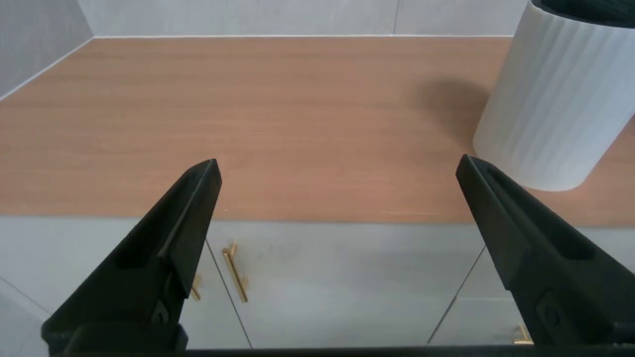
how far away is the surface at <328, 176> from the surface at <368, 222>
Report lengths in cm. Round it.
9 cm.
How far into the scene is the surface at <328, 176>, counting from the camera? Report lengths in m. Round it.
0.45 m.
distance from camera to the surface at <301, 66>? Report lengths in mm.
707 mm.
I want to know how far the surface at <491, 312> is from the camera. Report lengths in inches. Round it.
25 in.
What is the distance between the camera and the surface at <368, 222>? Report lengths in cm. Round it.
40 cm.
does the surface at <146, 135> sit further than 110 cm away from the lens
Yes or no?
No.
